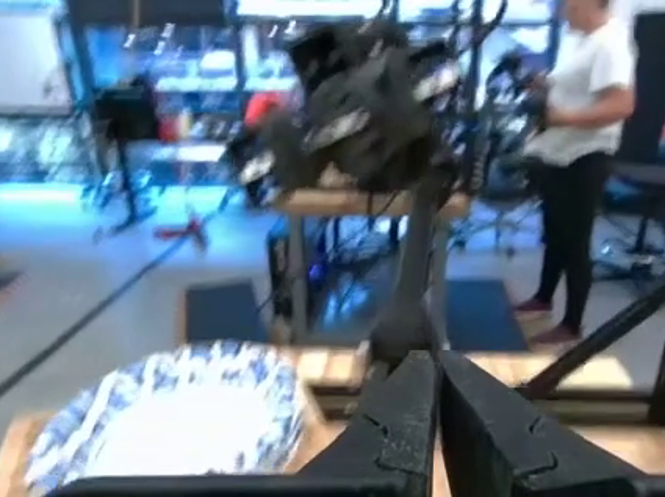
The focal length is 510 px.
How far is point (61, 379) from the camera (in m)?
2.19
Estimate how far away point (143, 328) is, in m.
2.63
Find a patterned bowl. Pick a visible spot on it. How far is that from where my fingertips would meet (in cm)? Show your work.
Where the fingertips would meet: at (435, 374), depth ≈ 11.0 cm
Patterned bowl: at (193, 413), depth ≈ 43.5 cm
Ahead = object depth - fingertip depth = 43.5 - 11.0 = 32.5 cm
Right of the fingertips ≈ -17.8 cm
Down from the fingertips ≈ 9.1 cm
Total distance = sqrt(ahead^2 + right^2 + down^2) = sqrt(32.5^2 + (-17.8)^2 + 9.1^2) = 38.2 cm
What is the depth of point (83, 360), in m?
2.33
